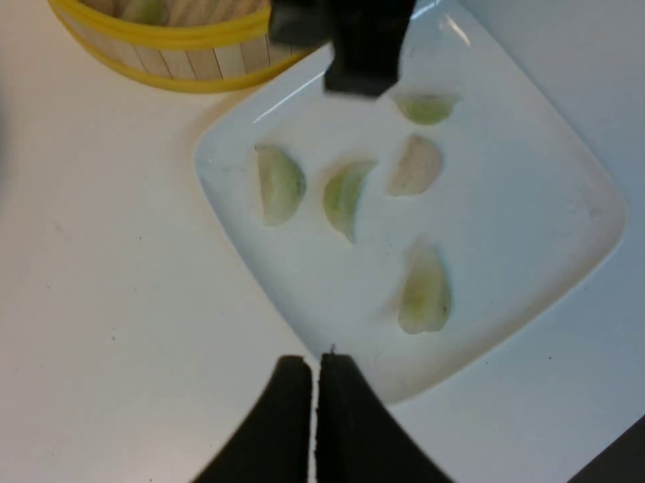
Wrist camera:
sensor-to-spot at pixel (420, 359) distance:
40.0 centimeters.
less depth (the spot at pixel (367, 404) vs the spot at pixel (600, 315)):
The spot at pixel (367, 404).
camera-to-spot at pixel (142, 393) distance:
39.5 centimeters.
